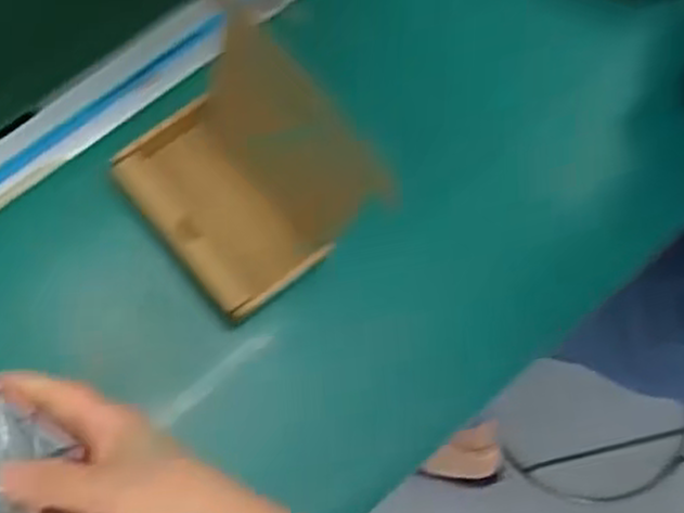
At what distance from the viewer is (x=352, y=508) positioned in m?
0.539

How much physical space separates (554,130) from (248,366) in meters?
0.300

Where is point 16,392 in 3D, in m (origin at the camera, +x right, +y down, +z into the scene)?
(-0.151, 0.063, 0.376)

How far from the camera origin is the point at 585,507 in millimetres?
1716

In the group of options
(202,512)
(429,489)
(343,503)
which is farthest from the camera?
(429,489)

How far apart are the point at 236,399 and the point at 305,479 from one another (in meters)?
0.068

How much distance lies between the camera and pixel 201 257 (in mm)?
532

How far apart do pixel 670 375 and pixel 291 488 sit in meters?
0.583

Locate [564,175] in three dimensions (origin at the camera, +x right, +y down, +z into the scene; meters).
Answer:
(0.159, -0.058, 0.683)

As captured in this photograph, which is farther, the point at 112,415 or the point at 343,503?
the point at 343,503

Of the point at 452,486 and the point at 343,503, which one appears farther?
the point at 452,486

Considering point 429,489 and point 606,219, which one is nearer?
point 606,219

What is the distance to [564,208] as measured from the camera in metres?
0.679

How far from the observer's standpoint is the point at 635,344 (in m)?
0.971

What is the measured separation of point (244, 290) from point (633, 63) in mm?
354

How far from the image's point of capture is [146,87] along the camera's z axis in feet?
1.935

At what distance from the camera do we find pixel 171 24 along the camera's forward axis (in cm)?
60.8

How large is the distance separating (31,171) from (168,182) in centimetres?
9.9

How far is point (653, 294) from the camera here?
3.002ft

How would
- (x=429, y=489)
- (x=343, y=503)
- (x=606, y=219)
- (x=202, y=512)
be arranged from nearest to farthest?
(x=202, y=512), (x=343, y=503), (x=606, y=219), (x=429, y=489)

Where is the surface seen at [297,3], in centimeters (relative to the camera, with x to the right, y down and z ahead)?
(-3.5, -17.9, 63.2)

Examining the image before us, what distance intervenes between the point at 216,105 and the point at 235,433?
21.3cm

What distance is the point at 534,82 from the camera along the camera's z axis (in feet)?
2.296
